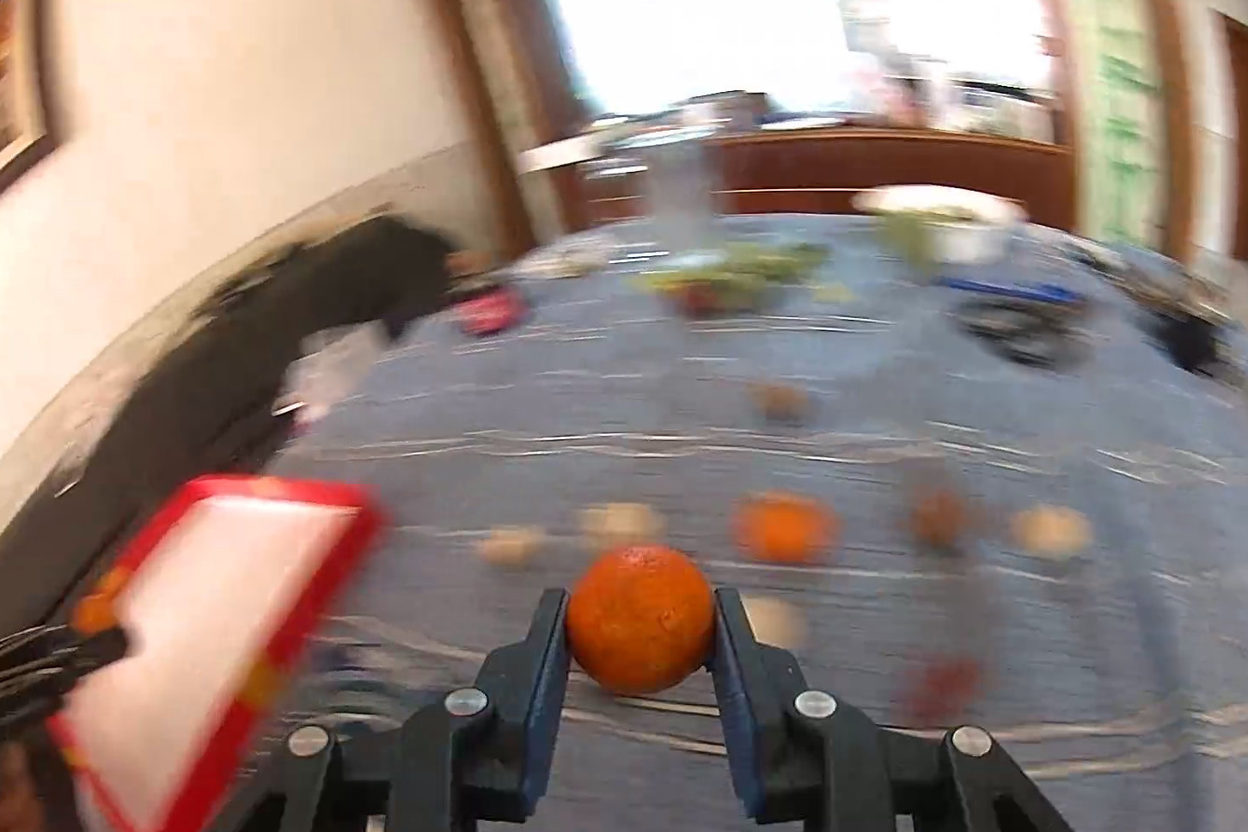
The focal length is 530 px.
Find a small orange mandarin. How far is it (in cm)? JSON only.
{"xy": [639, 614], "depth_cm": 10.1}
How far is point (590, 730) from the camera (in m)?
0.179
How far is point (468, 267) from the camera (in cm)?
46.3
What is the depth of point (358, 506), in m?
0.286
